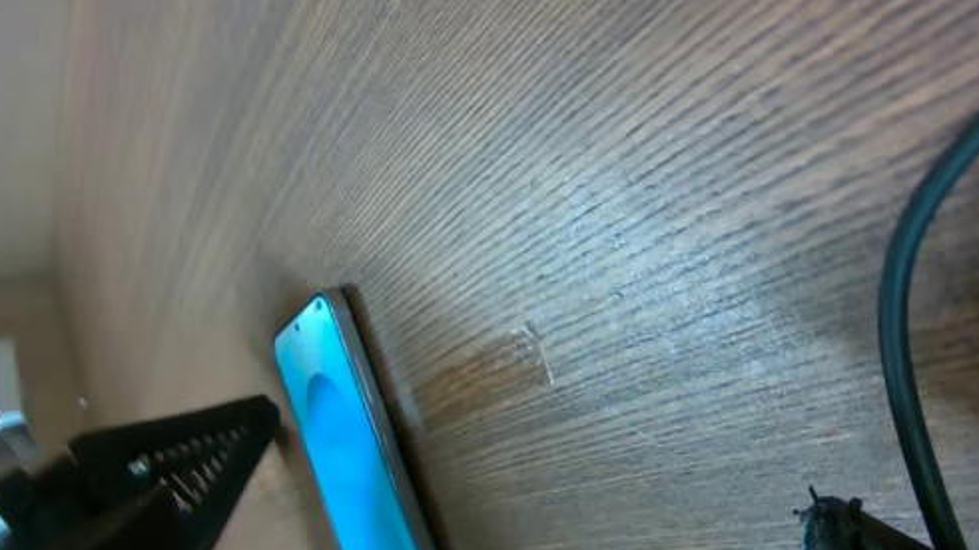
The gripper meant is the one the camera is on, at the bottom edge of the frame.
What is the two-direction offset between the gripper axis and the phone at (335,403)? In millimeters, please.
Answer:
59 mm to the left; 67 mm down
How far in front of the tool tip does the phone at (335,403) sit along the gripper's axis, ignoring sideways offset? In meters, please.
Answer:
0.128 m
